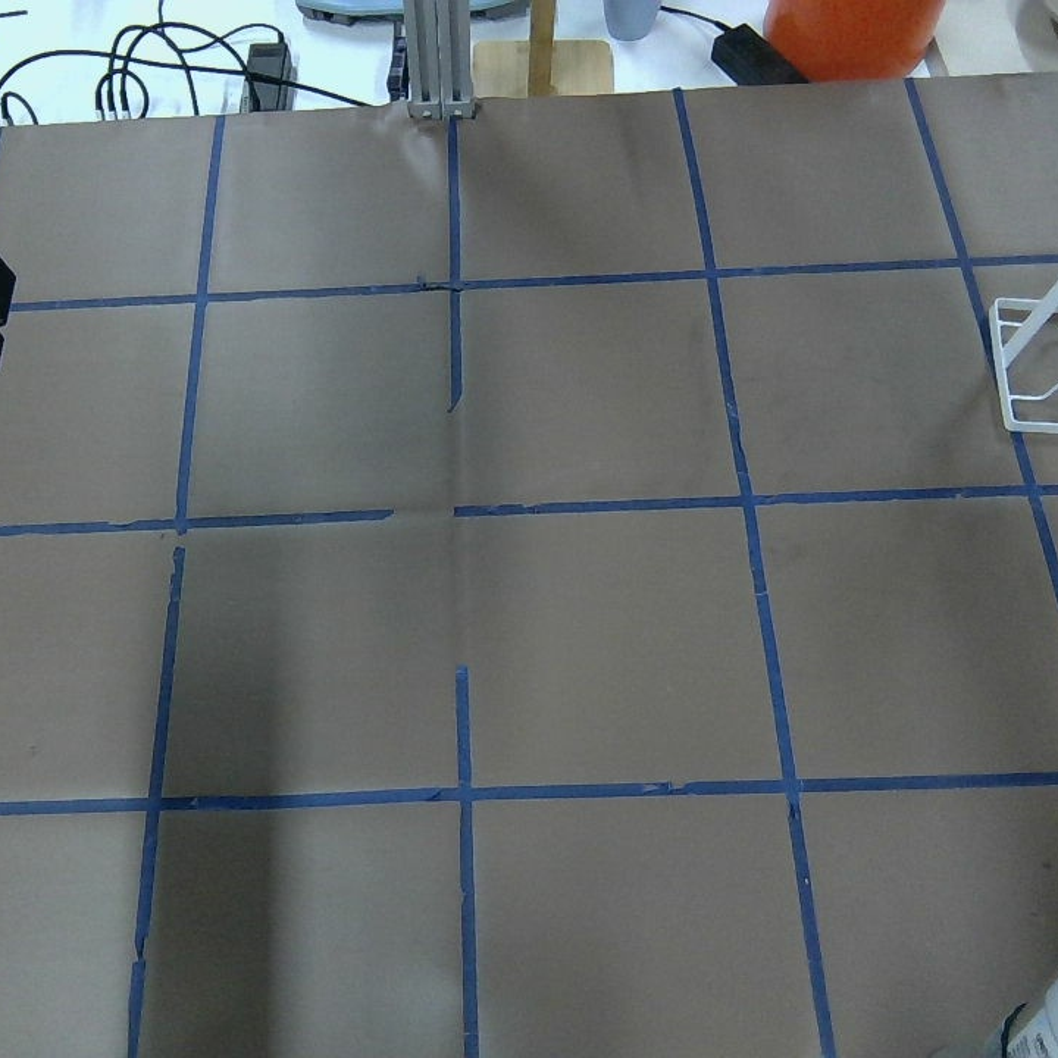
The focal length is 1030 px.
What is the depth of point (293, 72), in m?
1.208
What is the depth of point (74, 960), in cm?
75.0
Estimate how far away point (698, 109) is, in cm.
105.1
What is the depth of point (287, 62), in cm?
120.8
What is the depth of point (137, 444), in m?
0.933
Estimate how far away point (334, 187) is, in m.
1.040
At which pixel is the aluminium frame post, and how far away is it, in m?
(438, 31), 0.968 m
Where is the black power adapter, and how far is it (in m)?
(268, 85), 1.179 m
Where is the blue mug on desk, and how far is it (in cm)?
(628, 21), 119.1 cm
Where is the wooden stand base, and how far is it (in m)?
(540, 65), 1.143 m
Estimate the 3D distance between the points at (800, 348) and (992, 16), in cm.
58.8
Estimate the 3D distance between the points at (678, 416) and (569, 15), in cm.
60.3
